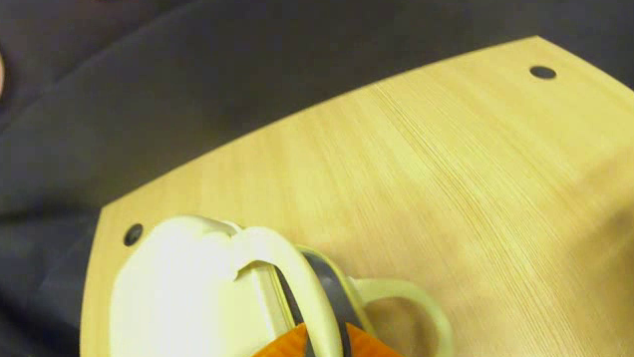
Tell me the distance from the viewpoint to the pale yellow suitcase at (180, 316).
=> I'd say 0.159 m.
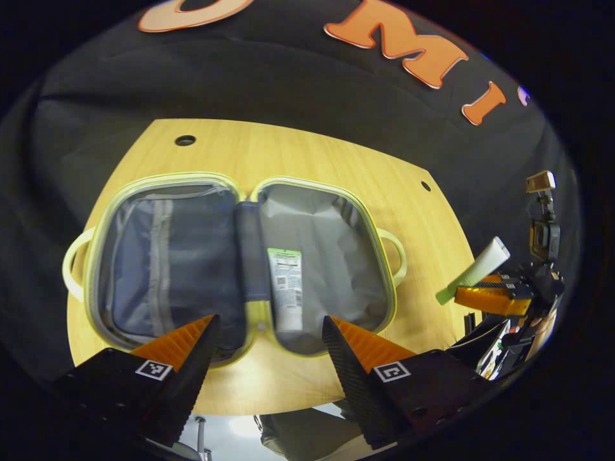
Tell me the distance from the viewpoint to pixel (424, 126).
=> I'd say 0.555 m.
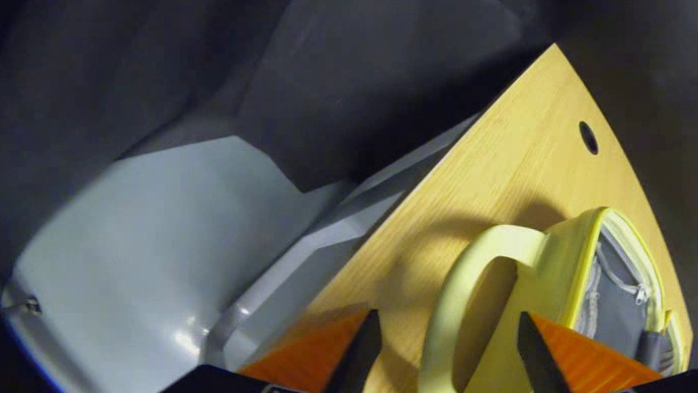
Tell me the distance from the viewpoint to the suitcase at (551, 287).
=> I'd say 0.149 m.
